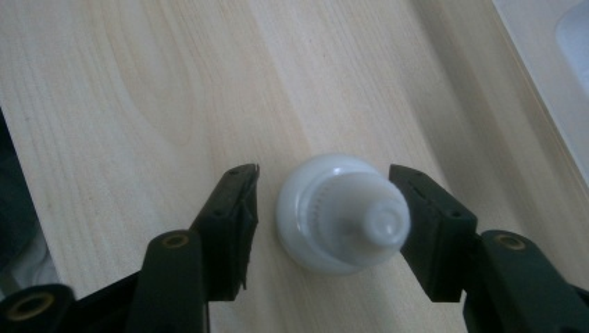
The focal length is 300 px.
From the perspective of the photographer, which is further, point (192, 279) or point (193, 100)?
point (193, 100)

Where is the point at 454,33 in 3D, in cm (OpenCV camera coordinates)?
(7.2, -5.9, 13.4)

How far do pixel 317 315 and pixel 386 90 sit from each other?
98 millimetres

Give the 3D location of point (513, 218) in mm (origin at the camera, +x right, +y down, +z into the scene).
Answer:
(93, 22, 128)

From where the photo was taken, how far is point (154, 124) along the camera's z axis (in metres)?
0.125

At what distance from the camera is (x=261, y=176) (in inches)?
4.92

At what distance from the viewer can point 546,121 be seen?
0.132 m

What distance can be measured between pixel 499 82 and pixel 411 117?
0.044 m

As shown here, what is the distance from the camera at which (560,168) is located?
0.428 ft

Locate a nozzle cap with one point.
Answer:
[341,212]

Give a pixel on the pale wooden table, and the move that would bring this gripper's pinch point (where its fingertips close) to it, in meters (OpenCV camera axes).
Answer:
(138, 90), offset (-0.074, -0.038, 0.014)

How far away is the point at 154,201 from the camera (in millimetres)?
122

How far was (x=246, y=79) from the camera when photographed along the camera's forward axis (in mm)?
128

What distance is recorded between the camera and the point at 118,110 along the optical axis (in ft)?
0.410

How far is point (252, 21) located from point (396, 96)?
2.78 inches

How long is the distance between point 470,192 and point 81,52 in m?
0.175

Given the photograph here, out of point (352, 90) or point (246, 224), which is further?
point (352, 90)

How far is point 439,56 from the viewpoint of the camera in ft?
0.436

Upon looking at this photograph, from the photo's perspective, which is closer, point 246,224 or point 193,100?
point 246,224
